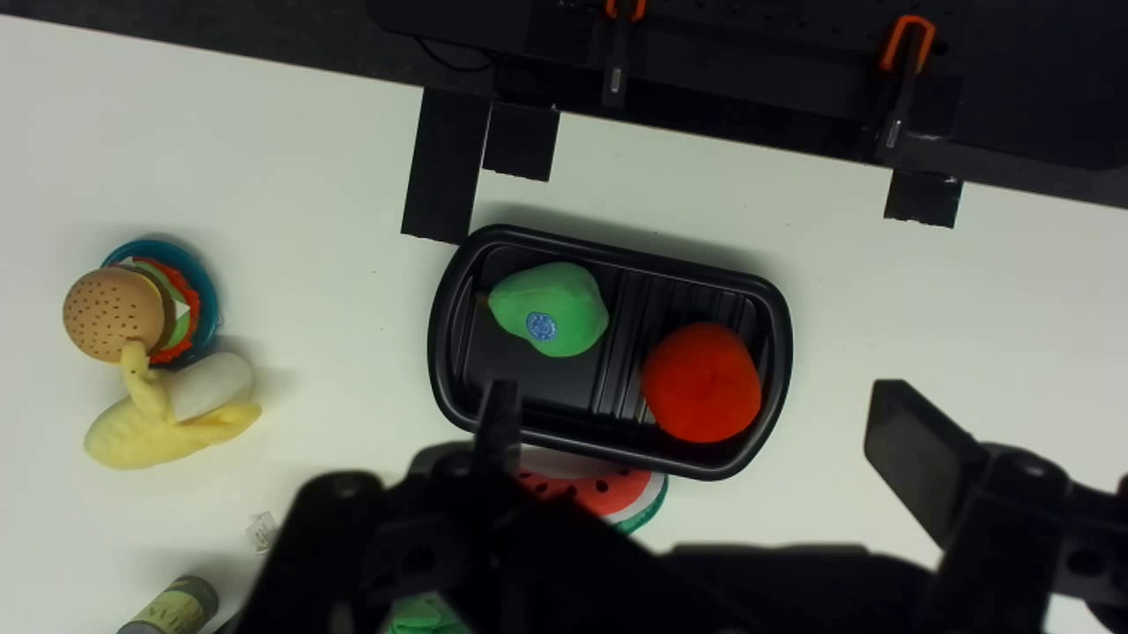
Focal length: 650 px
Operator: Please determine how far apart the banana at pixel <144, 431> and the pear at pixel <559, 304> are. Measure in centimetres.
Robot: They're about 30.8 centimetres apart.
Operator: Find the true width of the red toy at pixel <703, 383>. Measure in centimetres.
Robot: Maybe 7.6 centimetres.
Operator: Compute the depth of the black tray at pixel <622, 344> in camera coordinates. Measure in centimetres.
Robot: Looks like 48.2 centimetres.
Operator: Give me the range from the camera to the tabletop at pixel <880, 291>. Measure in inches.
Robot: About 18.6 inches.
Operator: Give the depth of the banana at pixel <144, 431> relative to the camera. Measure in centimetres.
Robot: I'd say 45.6 centimetres.
